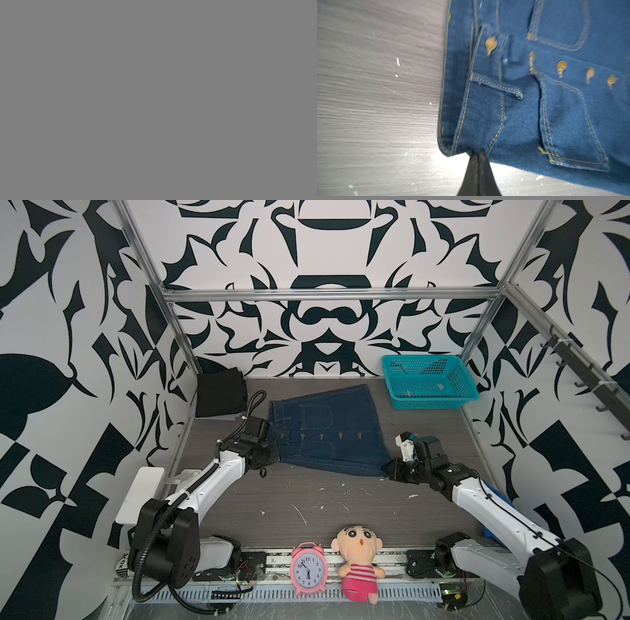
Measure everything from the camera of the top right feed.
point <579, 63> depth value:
8 in
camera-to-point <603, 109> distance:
8 in
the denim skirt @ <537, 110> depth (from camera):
6 in
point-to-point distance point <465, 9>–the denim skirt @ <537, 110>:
7 in
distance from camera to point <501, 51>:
6 in
